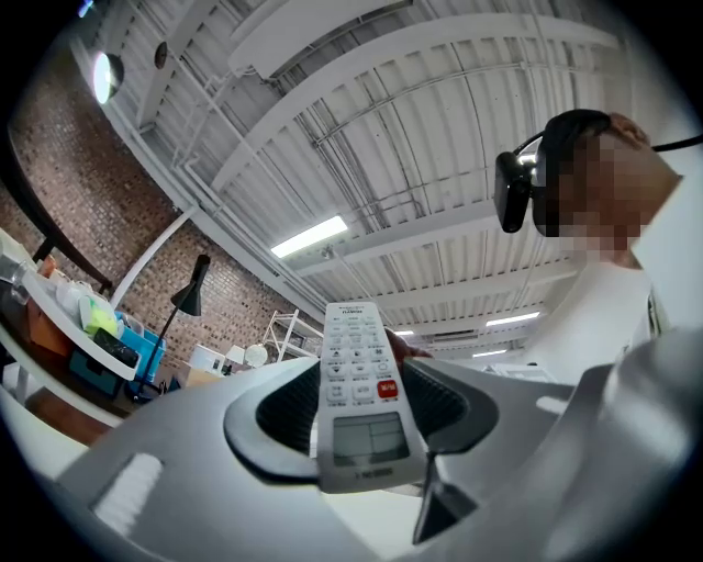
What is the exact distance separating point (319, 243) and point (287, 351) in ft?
6.626

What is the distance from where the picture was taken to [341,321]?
118mm

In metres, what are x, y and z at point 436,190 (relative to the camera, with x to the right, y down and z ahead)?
(0.967, -1.040, 1.749)

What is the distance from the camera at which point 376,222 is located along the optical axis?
222.6 centimetres

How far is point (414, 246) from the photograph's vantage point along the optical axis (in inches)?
81.74

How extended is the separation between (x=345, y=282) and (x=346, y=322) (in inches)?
130.09

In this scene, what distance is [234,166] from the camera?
1519 mm

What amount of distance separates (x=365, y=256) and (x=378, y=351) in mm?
2263

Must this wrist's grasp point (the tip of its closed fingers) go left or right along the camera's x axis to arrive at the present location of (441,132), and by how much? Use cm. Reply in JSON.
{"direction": "right", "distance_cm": 84.4}

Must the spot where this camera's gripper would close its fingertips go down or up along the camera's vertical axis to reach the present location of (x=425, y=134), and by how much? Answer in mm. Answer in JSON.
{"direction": "up", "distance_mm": 1492}

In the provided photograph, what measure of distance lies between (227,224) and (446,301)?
393.6 cm

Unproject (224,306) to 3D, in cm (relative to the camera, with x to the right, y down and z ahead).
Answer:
(-195.3, 44.3, 209.4)

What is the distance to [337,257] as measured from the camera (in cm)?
227.0

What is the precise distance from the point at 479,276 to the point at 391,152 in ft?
8.558

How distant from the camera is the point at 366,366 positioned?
94 mm

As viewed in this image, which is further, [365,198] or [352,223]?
[352,223]

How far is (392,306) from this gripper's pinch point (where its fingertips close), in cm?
344.2

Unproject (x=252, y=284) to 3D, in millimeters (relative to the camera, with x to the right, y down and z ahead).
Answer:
(-1763, 131, 2570)

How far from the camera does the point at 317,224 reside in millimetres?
1671

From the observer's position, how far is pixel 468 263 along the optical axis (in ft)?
8.282

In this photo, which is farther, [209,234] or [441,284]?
[441,284]

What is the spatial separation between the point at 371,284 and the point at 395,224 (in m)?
1.472

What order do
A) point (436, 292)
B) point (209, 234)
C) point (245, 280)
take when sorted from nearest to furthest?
1. point (209, 234)
2. point (245, 280)
3. point (436, 292)

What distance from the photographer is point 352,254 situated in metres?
2.336

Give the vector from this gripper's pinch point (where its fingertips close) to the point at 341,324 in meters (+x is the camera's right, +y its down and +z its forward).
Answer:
(-0.018, -0.020, 0.006)

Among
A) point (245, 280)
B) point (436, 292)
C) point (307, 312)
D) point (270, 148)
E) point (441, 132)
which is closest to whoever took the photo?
point (441, 132)

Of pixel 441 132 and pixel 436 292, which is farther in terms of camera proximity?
pixel 436 292
